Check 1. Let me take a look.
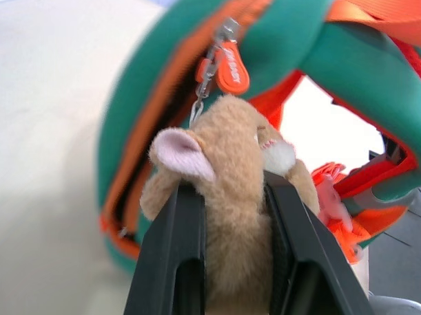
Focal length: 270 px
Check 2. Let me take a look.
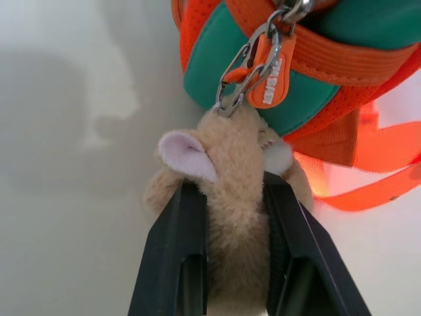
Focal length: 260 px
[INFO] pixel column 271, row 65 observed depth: 6.8 cm
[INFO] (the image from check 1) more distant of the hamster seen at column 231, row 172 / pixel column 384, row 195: Pixel column 384, row 195
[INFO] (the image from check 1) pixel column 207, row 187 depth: 7.3 cm
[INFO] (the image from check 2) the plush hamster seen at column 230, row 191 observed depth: 7.1 cm
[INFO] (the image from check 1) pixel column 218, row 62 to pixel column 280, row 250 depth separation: 4.6 cm
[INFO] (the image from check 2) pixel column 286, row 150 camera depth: 9.8 cm
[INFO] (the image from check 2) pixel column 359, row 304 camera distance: 5.5 cm
